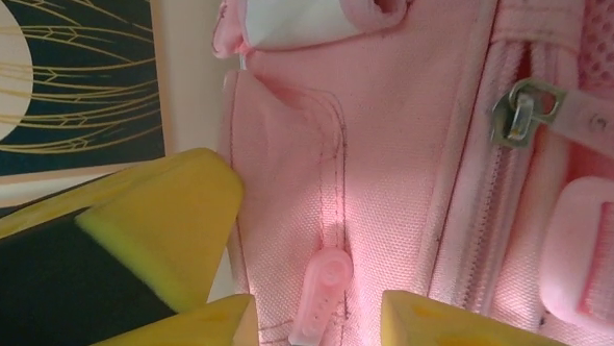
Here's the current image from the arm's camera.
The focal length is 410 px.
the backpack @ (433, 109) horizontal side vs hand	right
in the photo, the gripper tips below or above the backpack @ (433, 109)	below
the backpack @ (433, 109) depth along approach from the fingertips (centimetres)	3.6
